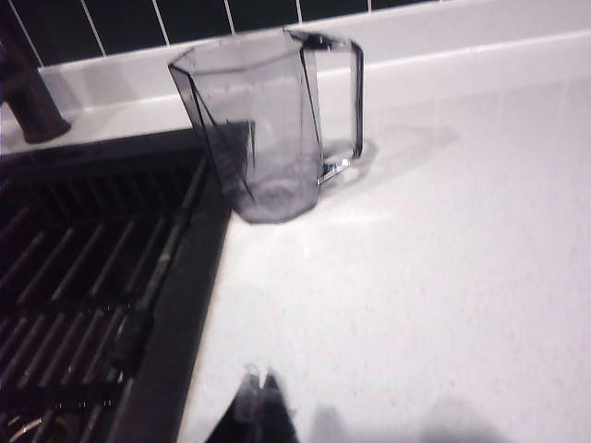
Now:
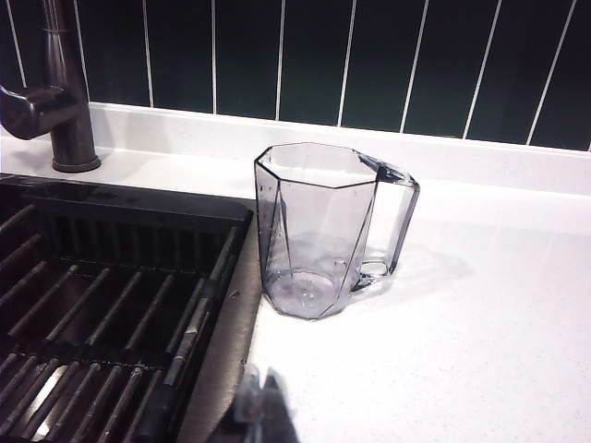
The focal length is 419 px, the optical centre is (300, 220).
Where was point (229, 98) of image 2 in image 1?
[178, 24]
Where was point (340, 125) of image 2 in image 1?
[301, 21]
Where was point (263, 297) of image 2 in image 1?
[233, 212]
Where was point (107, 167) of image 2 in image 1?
[78, 128]
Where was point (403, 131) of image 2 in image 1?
[371, 8]
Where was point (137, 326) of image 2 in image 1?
[135, 271]
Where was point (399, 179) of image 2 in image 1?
[332, 42]
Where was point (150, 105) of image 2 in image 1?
[103, 54]
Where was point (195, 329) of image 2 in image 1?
[168, 256]
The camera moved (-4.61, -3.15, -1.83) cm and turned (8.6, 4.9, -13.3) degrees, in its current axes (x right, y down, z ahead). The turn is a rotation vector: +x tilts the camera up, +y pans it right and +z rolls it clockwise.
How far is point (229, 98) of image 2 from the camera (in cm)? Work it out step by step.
Match in image 1: (178, 24)
Lens distortion: small
With the camera's turn undone = (178, 24) rotated by (-8.6, -4.9, 13.3) degrees = (187, 67)
Shift in x = 187 - 229 = -42 px
Pixels from centre = 187 - 300 = -113 px
Depth = (focal length * move right - pixels from centre * move ahead) / shift = (419 * (-4.61) - (-113) * (-1.83)) / (-42) = (-1931.59 - 206.79) / (-42) = -2138.38 / (-42) = 50.9 cm
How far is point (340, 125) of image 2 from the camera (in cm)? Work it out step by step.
Match in image 1: (301, 21)
Lens distortion: small
With the camera's turn undone = (301, 21) rotated by (-8.6, -4.9, 13.3) degrees = (303, 94)
Shift in x = 303 - 340 = -37 px
Pixels from centre = 303 - 300 = 3 px
Depth = (focal length * move right - pixels from centre * move ahead) / shift = (419 * (-4.61) - 3 * (-1.83)) / (-37) = (-1931.59 - (-5.49)) / (-37) = -1926.1 / (-37) = 52.1 cm
